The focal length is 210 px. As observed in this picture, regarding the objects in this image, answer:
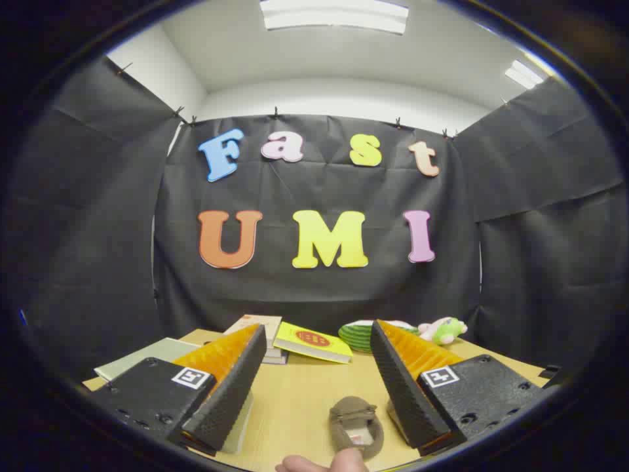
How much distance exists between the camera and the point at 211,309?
2.913 ft

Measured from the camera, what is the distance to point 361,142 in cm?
103.4

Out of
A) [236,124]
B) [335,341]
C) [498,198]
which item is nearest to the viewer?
[335,341]

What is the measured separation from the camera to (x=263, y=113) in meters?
1.127

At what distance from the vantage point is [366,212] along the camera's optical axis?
976mm

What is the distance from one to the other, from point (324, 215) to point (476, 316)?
107.1cm

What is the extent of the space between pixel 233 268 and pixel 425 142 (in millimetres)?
1313

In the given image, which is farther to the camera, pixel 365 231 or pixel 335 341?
pixel 365 231

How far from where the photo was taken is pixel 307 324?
34.57 inches

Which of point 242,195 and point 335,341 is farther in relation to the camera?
point 242,195

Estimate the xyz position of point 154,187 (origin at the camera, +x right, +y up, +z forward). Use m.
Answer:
(-0.850, 0.304, 0.889)

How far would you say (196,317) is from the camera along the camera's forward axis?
0.897 meters

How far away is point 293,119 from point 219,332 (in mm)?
1343

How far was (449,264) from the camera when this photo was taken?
3.050ft

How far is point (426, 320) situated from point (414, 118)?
1.409 metres

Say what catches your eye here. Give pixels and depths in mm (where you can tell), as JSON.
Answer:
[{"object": "wooden table", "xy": [304, 394], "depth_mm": 383}, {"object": "green striped plate", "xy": [360, 335], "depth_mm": 661}, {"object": "pale green folder", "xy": [161, 349], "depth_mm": 321}, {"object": "brown shoe", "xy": [355, 426]}, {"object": "green-and-pink plush toy", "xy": [444, 330], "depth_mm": 605}, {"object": "yellow book", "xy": [312, 343], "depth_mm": 601}]

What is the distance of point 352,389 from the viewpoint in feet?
1.303

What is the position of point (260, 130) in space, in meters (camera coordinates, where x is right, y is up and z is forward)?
(-0.304, 0.676, 1.044)
